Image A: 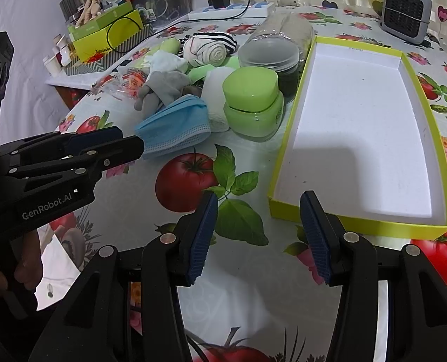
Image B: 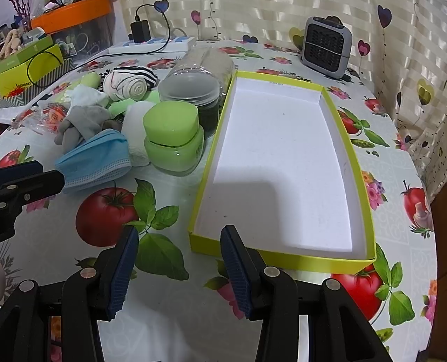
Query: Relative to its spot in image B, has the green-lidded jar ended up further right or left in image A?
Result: right
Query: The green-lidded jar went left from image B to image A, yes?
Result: no
